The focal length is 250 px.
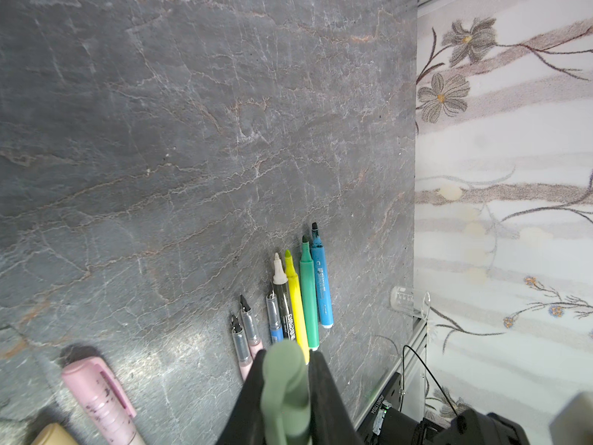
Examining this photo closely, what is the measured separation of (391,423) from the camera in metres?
0.42

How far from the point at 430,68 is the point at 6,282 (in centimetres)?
74.2

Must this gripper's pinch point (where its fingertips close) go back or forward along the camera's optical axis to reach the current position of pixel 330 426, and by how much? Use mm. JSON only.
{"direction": "back", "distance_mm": 31}

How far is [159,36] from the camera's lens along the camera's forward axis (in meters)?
0.15

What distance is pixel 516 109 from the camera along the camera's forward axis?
49.9 cm

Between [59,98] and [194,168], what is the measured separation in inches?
2.94

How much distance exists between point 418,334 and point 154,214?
66.9cm

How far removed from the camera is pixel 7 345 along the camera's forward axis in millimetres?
114

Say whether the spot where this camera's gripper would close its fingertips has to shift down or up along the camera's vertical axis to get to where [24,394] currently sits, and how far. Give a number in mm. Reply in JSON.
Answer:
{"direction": "down", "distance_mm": 29}

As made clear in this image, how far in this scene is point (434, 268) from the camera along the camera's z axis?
645mm

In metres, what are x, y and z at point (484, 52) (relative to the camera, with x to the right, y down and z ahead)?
(0.386, -0.329, 0.517)

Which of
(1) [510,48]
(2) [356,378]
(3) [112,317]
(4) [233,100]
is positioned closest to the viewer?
(3) [112,317]

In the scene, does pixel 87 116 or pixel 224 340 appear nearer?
pixel 87 116

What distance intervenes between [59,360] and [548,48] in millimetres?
762

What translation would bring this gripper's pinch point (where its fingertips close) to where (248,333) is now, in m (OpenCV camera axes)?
(-0.039, 0.039, 0.118)

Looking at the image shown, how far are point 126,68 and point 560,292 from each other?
0.75 m

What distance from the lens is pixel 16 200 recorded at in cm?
11.3

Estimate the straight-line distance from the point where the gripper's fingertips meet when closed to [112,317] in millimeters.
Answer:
117

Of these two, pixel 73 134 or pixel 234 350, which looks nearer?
pixel 73 134

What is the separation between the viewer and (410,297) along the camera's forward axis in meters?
0.56

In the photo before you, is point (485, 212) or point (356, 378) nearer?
point (356, 378)

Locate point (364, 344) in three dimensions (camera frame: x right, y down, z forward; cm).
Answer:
(10.9, 18.4, 40.6)

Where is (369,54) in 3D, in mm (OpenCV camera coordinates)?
(105, -228, 361)

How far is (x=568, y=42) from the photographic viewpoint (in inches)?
17.38

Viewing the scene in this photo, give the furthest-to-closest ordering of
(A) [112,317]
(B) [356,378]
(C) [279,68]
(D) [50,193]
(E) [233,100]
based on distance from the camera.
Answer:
(B) [356,378] > (C) [279,68] > (E) [233,100] > (A) [112,317] > (D) [50,193]

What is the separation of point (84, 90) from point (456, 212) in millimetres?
676

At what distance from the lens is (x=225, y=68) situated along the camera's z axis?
19.0 centimetres
